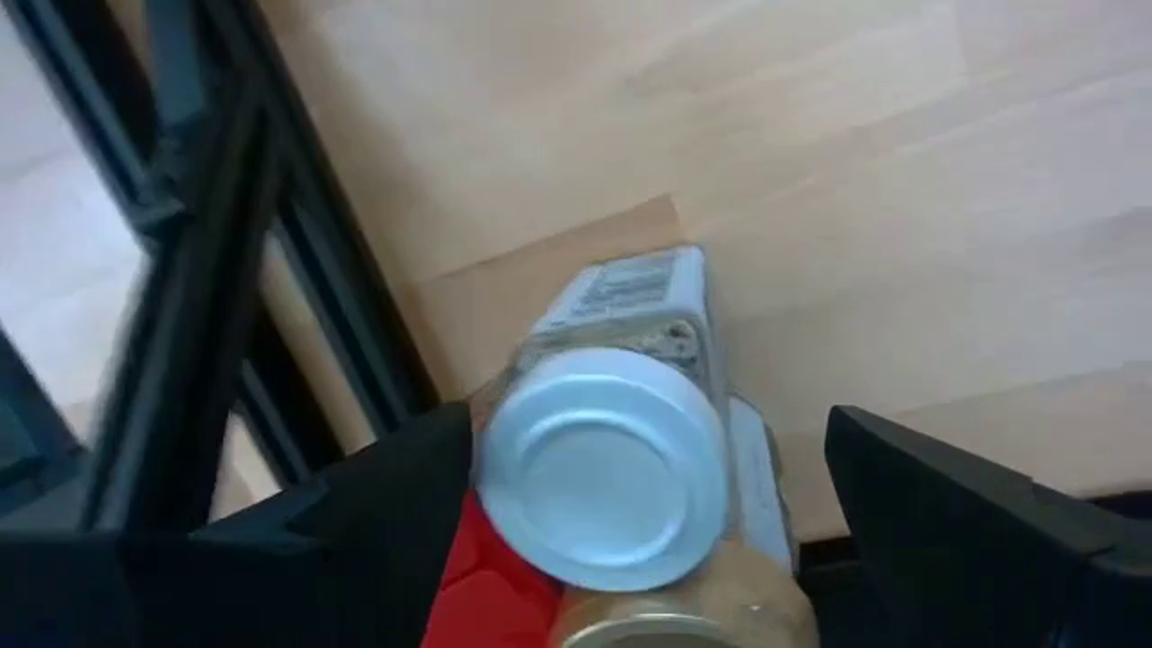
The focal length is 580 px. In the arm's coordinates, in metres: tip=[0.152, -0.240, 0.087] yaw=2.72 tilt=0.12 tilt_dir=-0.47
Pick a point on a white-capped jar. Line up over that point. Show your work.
White-capped jar: at (602, 458)
Going straight down, the gripper lands at: (635, 431)
Offset right in the image: about -0.006 m
Offset up in the image: about -0.002 m
Image right, in the arm's axes = (cos(yaw), sin(yaw)) = (cos(2.72), sin(2.72)) = (-0.912, 0.409)
Image up, in the arm's axes = (-sin(yaw), cos(yaw)) = (-0.409, -0.912)
Move = offset right * image right + offset up * image up = -0.006 * (-0.912, 0.409) + (-0.002) * (-0.409, -0.912) = (0.006, -0.001) m
New position = tip + move = (0.152, -0.240) + (0.006, -0.001) = (0.158, -0.241) m
Distance to move = sqrt(0.006^2 + (-0.001)^2) = 0.006 m
Lined up already (within 0.02 m)? 0.006 < 0.02, so yes
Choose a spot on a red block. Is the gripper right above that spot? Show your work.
Red block: at (486, 585)
Going straight down, the gripper lands at: (635, 431)
Offset right in the image: about -0.037 m
Offset up in the image: about -0.057 m
Image right, in the arm's axes = (cos(yaw), sin(yaw)) = (cos(2.72), sin(2.72)) = (-0.912, 0.409)
Image up, in the arm's axes = (-sin(yaw), cos(yaw)) = (-0.409, -0.912)
Move = offset right * image right + offset up * image up = -0.037 * (-0.912, 0.409) + (-0.057) * (-0.409, -0.912) = (0.057, 0.037) m
New position = tip + move = (0.152, -0.240) + (0.057, 0.037) = (0.209, -0.203) m
Distance to move = sqrt(0.057^2 + 0.037^2) = 0.068 m
Lined up (within 0.02 m)? 0.068 >= 0.02, so no
